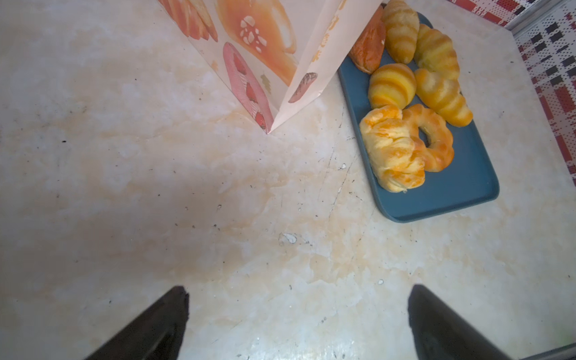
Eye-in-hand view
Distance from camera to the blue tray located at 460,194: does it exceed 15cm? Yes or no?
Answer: yes
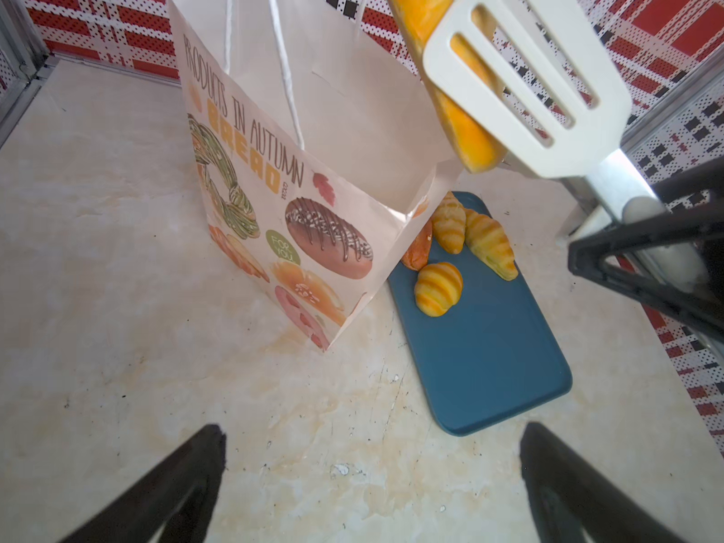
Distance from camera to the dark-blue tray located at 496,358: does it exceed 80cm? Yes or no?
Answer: no
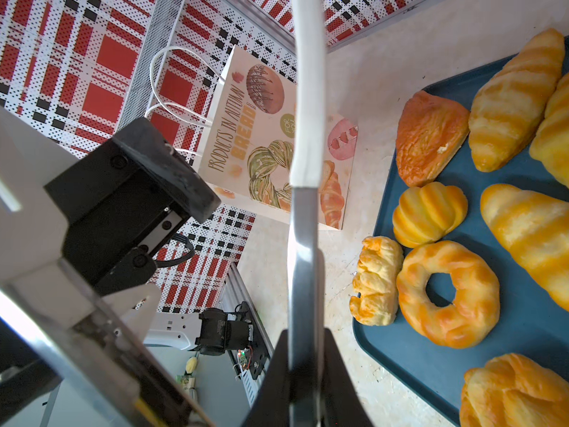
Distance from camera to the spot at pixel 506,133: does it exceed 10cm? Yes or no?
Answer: yes
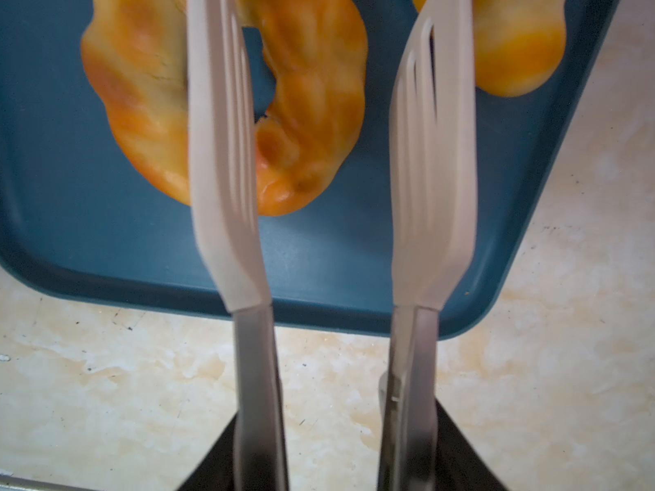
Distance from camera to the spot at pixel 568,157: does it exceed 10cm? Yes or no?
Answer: yes
